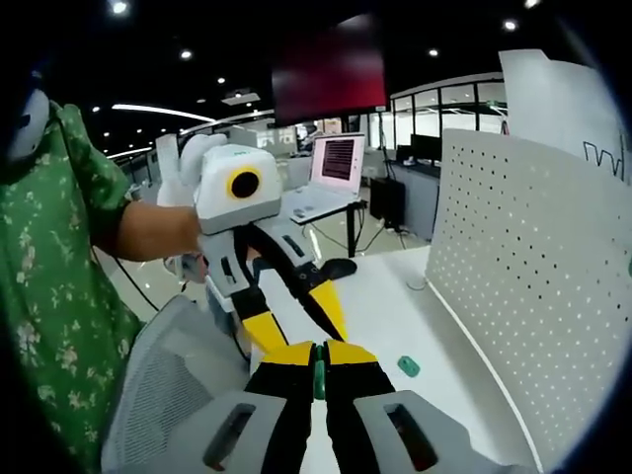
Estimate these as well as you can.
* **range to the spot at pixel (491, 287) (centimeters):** 26.2
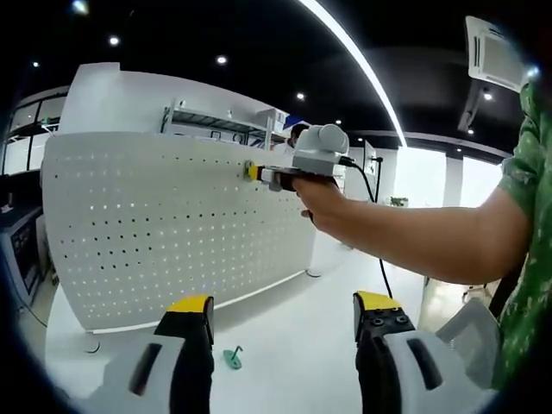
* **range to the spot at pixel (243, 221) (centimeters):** 39.1
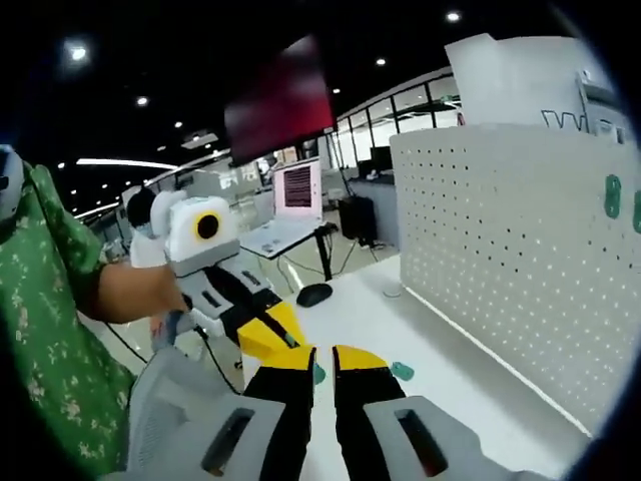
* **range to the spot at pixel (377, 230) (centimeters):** 266.4
